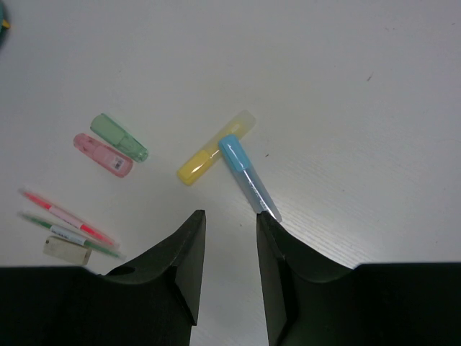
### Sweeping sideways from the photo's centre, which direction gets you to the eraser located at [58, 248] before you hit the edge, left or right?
left

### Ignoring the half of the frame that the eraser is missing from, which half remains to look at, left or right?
left

